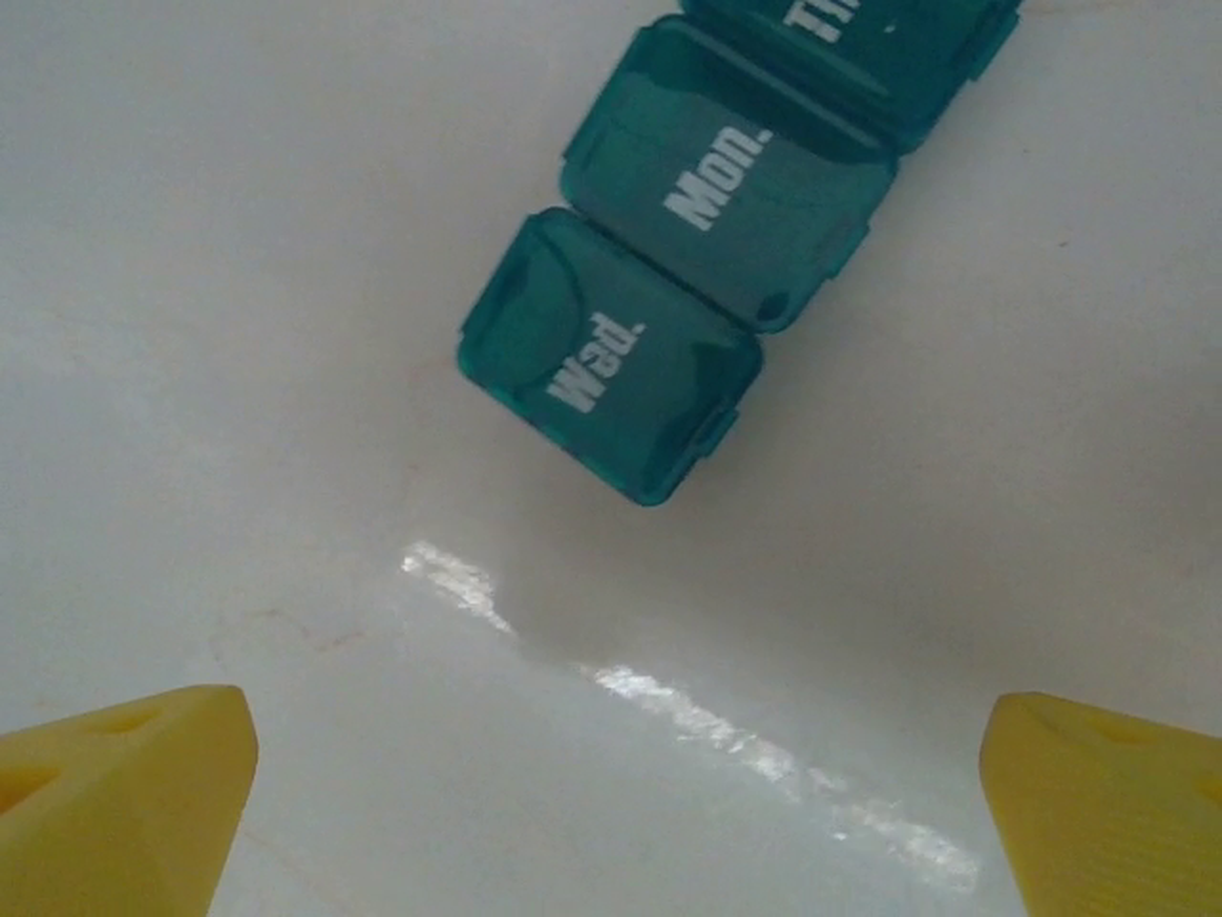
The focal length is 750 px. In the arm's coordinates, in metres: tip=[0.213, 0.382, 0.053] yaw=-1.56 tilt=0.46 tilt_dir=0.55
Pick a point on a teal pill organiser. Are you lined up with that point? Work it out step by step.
Teal pill organiser: at (736, 211)
Spot straight below the gripper: (668, 638)
Gap right in the picture ≈ 0.013 m
Gap up in the picture ≈ 0.066 m
Picture right, in the arm's axes = (cos(yaw), sin(yaw)) = (cos(-1.56), sin(-1.56)) = (0.011, -1.000)
Picture up, in the arm's axes = (-sin(yaw), cos(yaw)) = (1.000, 0.011)
Move = gap right · picture right + gap up · picture up = 0.013 · (0.011, -1.000) + 0.066 · (1.000, 0.011) = (0.066, -0.012) m
Target = tip + move = (0.213, 0.382) + (0.066, -0.012) = (0.279, 0.370) m
Distance to move = √(0.066² + (-0.012)²) = 0.067 m
Lined up (within 0.02 m)? 0.067 ≥ 0.02, so no
